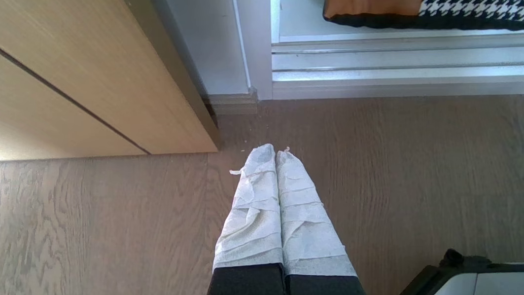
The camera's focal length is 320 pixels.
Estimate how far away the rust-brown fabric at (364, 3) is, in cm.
58.9
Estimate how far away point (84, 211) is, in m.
0.713
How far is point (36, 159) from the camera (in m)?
0.747
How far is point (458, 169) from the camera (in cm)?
66.5
